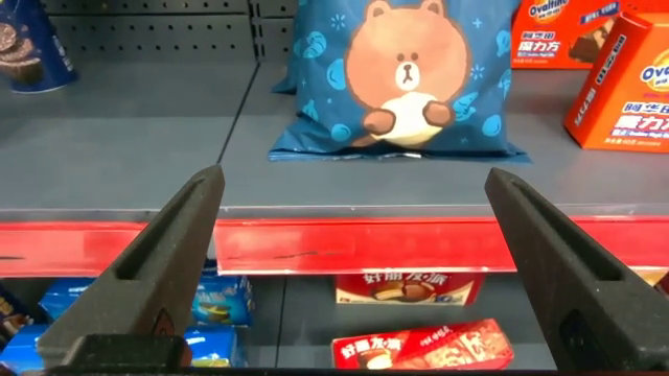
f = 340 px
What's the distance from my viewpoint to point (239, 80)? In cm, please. Somewhere near 41.3 cm.
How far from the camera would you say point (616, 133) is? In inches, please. I'd say 11.0 in.
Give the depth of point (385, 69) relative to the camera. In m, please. Approximately 0.236 m.
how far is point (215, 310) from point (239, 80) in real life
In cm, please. It comes to 37.6 cm.
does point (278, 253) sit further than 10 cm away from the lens yep
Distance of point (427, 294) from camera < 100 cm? yep
